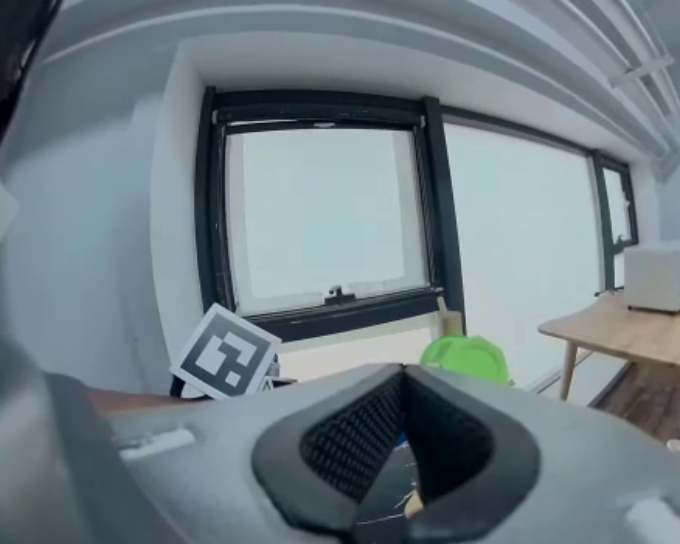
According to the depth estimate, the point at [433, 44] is 56.1 centimeters from the camera.
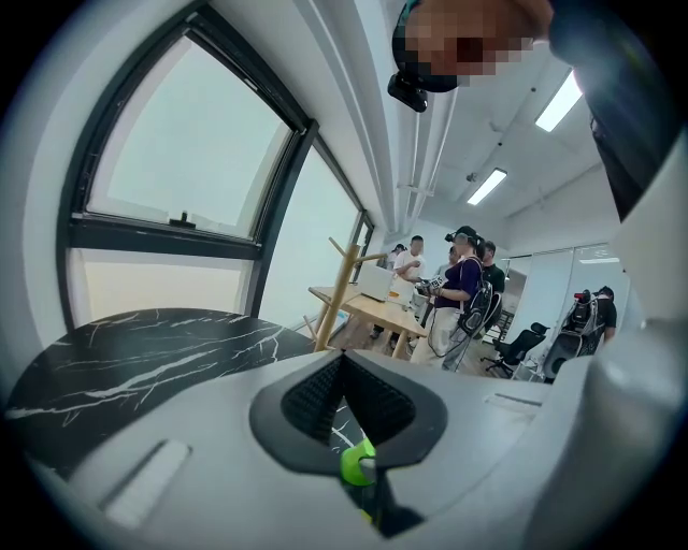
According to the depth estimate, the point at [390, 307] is 127.2 centimeters from the camera.
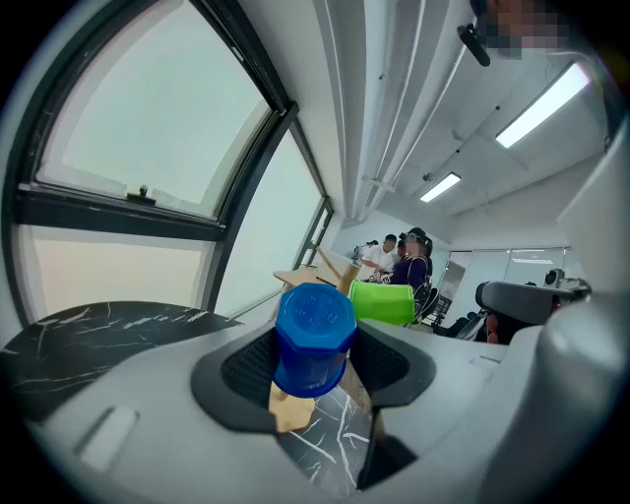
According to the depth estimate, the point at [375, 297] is 17.0 centimeters from the camera.
